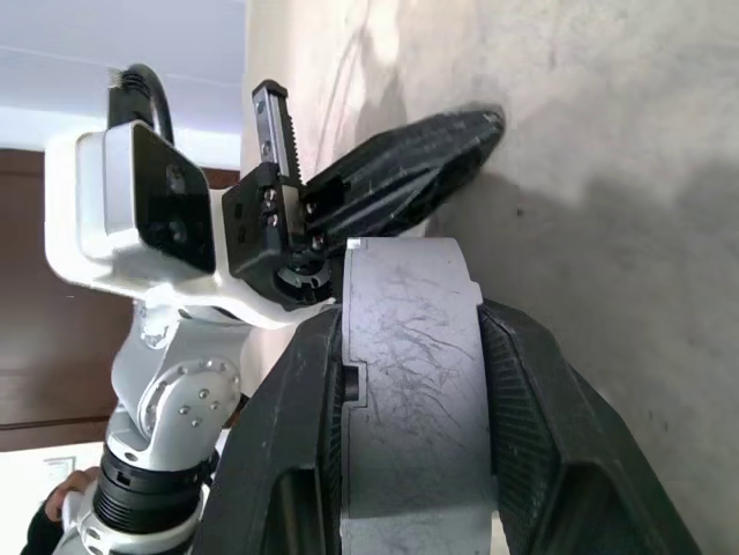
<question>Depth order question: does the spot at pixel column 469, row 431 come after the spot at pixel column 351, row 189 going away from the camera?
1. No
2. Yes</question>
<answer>1</answer>
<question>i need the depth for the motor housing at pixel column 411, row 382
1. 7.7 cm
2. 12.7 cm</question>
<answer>1</answer>
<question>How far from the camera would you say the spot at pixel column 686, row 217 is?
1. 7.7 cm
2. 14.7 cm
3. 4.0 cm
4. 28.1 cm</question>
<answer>1</answer>
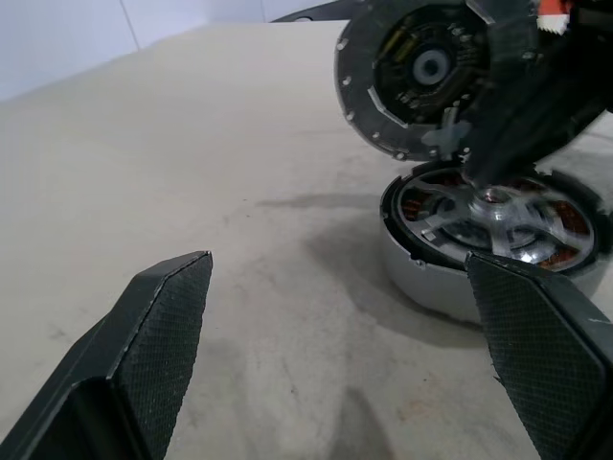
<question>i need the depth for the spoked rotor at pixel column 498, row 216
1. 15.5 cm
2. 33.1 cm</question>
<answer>1</answer>
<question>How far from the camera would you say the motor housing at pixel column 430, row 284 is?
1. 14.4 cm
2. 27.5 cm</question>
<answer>1</answer>
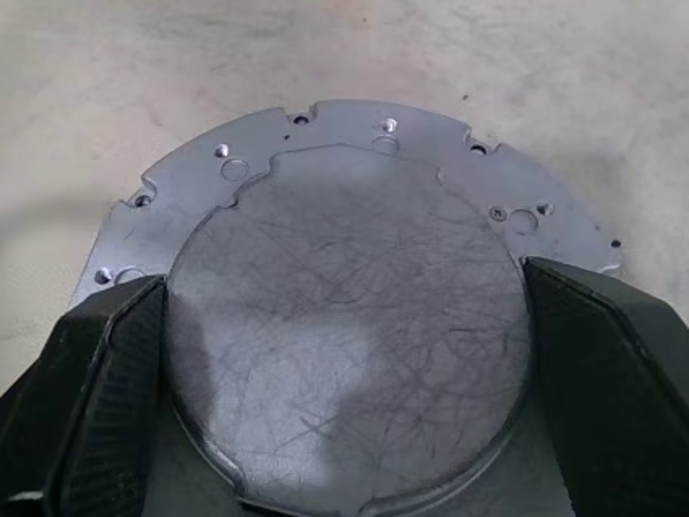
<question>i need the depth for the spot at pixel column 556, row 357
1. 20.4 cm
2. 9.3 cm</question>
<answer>2</answer>
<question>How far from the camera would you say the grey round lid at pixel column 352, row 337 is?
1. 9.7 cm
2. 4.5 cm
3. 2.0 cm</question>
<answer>1</answer>
